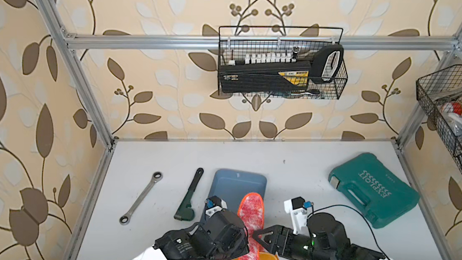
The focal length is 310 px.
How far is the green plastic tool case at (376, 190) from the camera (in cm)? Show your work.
Opposite edges: (350, 164), (403, 217)
Real size ≈ 24.2 cm
Size in the image = √((403 − 350)² + (217 − 164)²) = 75 px
Distance = focal length × real size / size in the image = 310 × 24.2 / 75 = 100.0 cm
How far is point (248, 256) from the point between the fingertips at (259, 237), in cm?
5.5
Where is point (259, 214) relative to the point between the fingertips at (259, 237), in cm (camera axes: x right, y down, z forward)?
0.2, -5.5, 0.8
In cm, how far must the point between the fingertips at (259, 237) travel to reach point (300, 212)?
12.5
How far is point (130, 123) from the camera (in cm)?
120.2
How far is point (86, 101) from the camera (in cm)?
109.8
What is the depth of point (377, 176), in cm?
105.0
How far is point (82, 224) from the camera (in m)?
1.059
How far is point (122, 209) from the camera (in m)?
1.033
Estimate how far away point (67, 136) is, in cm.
99.1
